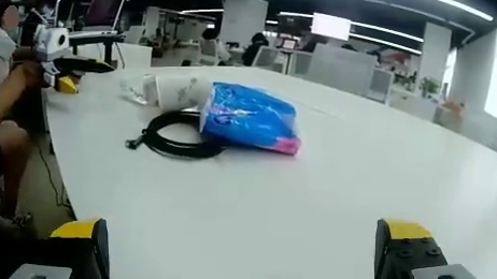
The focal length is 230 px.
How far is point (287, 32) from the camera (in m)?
4.17
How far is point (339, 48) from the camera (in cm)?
146.6
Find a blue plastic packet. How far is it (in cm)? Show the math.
Location: (243, 115)
Opposite edges: (205, 106), (294, 128)
Span in pixels = √((294 − 205)² + (128 − 106)²) = 92 px
Physical span ≈ 12.6 cm
Distance = focal length × physical span ÷ span in pixels = 230 × 12.6 ÷ 92 = 31.5 cm
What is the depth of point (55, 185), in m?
1.10
